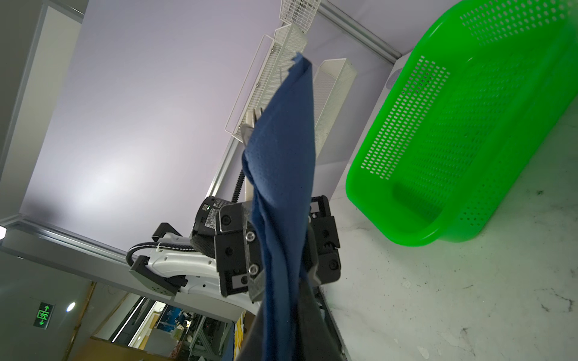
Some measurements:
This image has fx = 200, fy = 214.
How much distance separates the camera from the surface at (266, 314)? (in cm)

6.7cm.

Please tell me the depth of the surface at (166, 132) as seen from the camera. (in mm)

677mm.

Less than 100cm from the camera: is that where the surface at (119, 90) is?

Yes.

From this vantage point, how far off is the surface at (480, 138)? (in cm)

31.9cm.

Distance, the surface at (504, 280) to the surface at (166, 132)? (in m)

0.826m.

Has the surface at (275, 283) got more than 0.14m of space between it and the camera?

No.

